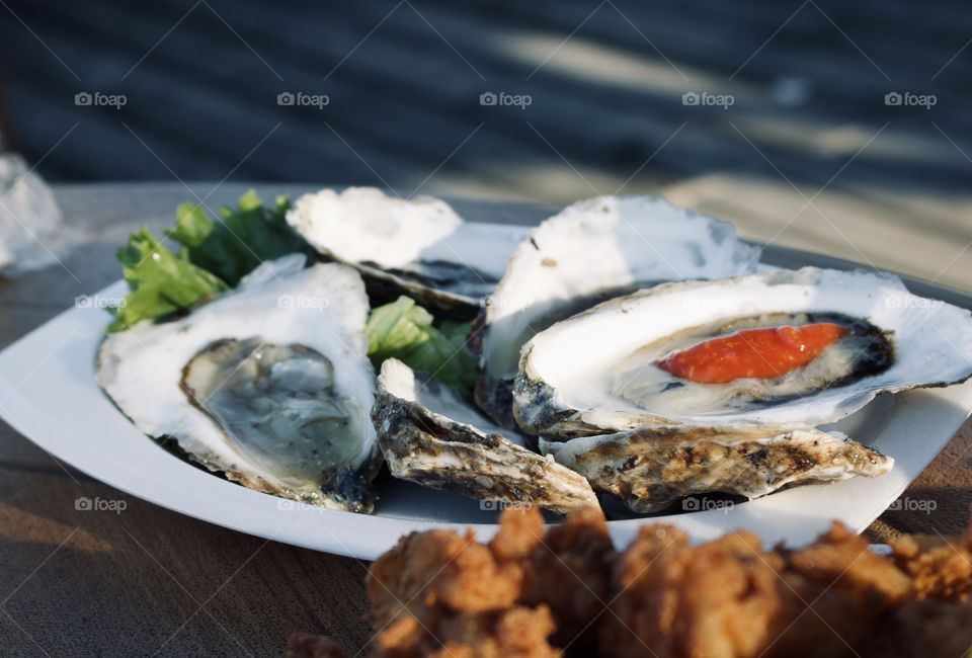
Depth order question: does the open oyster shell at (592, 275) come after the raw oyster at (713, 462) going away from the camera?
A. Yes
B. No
A. Yes
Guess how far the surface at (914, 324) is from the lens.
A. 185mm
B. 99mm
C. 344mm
C. 344mm
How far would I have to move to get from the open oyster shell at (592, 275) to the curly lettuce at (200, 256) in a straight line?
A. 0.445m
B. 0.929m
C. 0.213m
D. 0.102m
D. 0.102m
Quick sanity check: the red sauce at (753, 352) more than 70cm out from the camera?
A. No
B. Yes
A. No
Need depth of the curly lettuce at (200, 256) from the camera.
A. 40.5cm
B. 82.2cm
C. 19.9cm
A. 40.5cm
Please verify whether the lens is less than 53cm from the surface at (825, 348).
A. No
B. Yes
B. Yes
